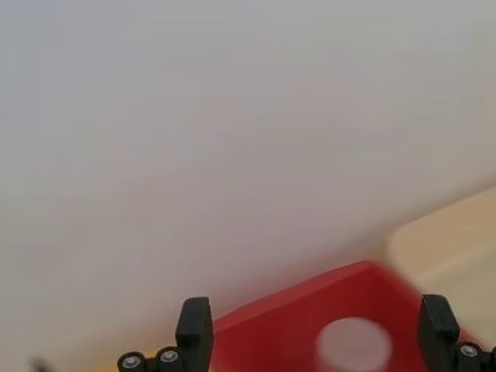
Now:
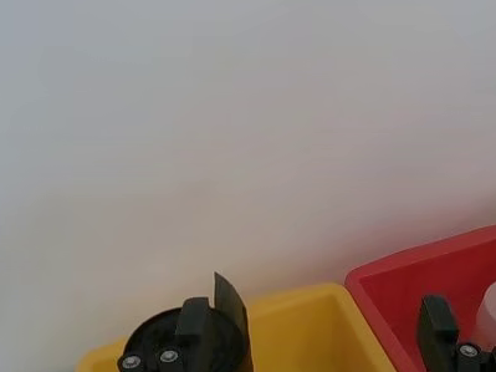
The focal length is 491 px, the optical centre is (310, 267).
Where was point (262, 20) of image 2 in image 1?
[27, 134]
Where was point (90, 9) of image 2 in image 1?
out of view
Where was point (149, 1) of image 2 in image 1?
out of view
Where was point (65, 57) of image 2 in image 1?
out of view
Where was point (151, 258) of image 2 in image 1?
out of view
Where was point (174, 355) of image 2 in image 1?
on the gripper
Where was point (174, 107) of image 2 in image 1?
out of view
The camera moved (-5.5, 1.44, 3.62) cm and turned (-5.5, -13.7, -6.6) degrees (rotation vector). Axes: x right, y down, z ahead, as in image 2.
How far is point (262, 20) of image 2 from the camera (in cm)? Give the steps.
Same point in image 1: (27, 134)
Lens distortion: small
Corrected for the turn = (27, 134) rotated by (5.5, 13.7, 6.6) degrees = (178, 74)
Disparity in x = 178 - 262 = -84 px
Pixels from centre = 178 - 310 = -132 px
Depth = (focal length * move right - pixels from centre * move ahead) / disparity = (491 * (-5.5) - (-132) * 3.62) / (-84) = (-2700.5 - (-477.84)) / (-84) = -2222.66 / (-84) = 26.5 cm
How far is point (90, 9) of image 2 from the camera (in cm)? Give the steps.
Same point in image 1: out of view, so can't triangulate
Estimated depth ≈ 22.0 cm
